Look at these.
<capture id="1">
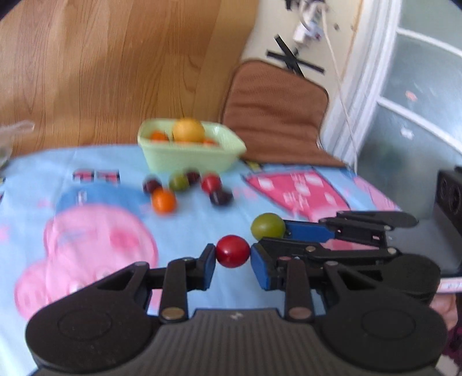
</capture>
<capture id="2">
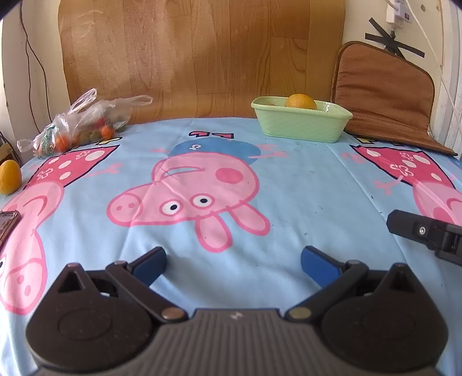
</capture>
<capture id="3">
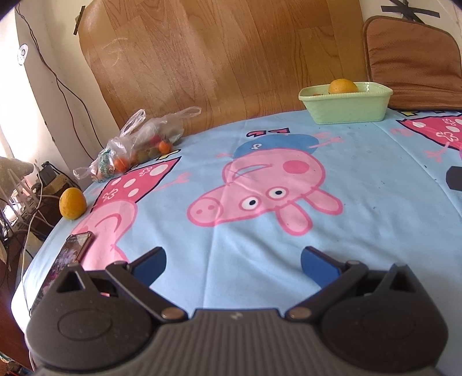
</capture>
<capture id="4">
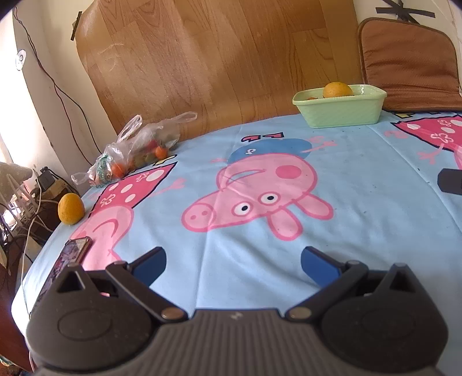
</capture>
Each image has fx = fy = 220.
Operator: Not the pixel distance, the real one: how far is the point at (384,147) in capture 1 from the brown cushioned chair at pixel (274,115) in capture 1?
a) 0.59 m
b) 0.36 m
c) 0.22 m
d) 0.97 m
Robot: b
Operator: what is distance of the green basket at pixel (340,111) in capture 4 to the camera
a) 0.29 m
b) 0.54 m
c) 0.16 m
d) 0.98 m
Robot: a
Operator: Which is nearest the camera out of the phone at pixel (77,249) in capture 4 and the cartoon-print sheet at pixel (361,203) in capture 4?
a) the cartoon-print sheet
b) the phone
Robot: a
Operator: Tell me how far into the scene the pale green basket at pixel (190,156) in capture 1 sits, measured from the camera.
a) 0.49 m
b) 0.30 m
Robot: b
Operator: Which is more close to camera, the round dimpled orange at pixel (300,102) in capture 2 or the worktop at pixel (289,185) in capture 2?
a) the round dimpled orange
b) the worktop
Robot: b
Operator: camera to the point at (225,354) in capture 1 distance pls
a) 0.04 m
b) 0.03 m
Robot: a
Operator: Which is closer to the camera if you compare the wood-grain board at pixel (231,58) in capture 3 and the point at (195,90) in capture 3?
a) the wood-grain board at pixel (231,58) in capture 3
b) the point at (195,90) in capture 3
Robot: a
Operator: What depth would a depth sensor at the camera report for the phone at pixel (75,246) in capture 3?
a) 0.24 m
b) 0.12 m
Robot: a
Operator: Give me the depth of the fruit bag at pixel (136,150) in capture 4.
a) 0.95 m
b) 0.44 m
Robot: b
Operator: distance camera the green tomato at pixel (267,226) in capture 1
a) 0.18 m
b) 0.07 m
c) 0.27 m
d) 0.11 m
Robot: a
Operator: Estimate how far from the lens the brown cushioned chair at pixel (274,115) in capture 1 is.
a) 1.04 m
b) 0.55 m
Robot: b
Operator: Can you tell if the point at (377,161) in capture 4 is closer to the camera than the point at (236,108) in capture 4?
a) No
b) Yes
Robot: b
